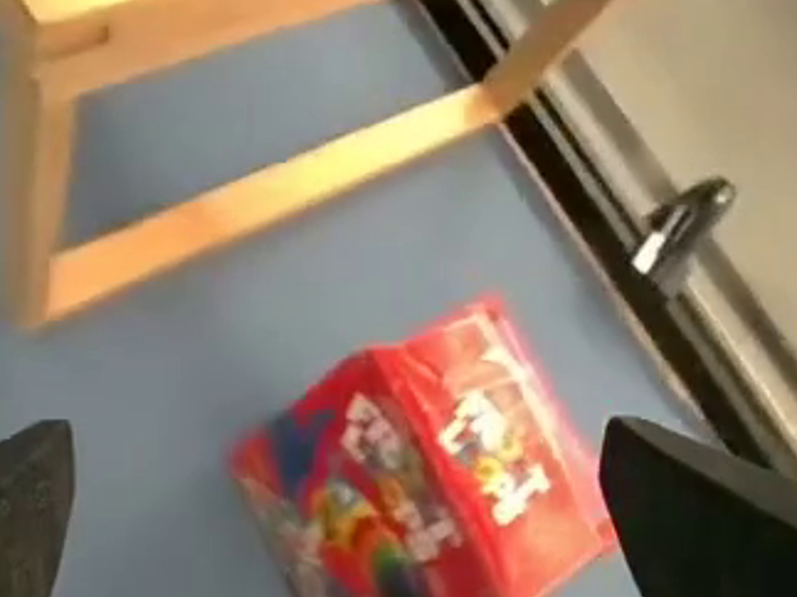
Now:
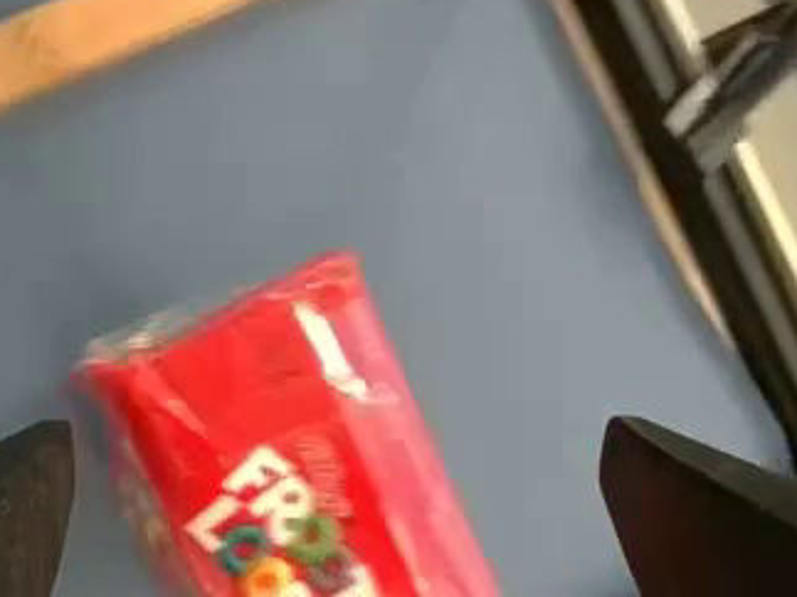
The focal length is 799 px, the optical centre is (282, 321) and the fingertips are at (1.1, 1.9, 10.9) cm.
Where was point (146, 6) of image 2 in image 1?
[277, 193]
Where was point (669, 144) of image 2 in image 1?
[637, 280]
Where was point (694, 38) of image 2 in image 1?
[641, 213]
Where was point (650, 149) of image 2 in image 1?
[622, 288]
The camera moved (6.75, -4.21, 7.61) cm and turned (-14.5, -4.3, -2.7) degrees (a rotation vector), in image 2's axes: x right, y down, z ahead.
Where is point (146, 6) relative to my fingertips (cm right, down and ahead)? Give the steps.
Match in image 1: (277, 193)
Lens distortion: small
Corrected for the turn = (277, 193) rotated by (14.5, 4.3, 2.7) degrees = (351, -27)
Disparity in x = 351 - 146 = 205 px
Pixels from centre = 351 - 282 = 69 px
Depth = (focal length · move right - pixels from centre · move ahead) / disparity = (799 · 6.75 - 69 · 7.61) / 205 = (5393.25 - 525.09) / 205 = 4868.16 / 205 = 23.7 cm
Right of the camera = (x - centre x) · depth / focal length = (146 - 282) · 23.7 / 799 = -4.0 cm
Down from the camera = (y - centre y) · depth / focal length = (6 - 321) · 23.7 / 799 = -9.3 cm
Offset = (right, down, depth) - fingertips = (-4.0, -9.3, 23.7) - (1.1, 1.9, 10.9) = (-5.1, -11.2, 12.8) cm
Would closing now pinch that exact spot? no
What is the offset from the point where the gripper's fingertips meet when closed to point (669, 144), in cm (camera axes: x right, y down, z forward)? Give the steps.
Match in image 1: (637, 280)
Lens distortion: small
Corrected for the turn = (637, 280) rotated by (14.5, 4.3, 2.7) degrees = (737, 84)
Disparity in x = 737 - 669 = 68 px
Pixels from centre = 737 - 282 = 455 px
Depth = (focal length · move right - pixels from centre · move ahead) / disparity = (799 · 6.75 - 455 · 7.61) / 68 = (5393.25 - 3462.55) / 68 = 1930.7 / 68 = 28.4 cm
Right of the camera ≈ 13.9 cm
Down from the camera ≈ -6.4 cm
Offset = (right, down, depth) - fingertips = (13.9, -6.4, 28.4) - (1.1, 1.9, 10.9) = (12.8, -8.3, 17.5) cm
Would closing now pinch that exact spot? no
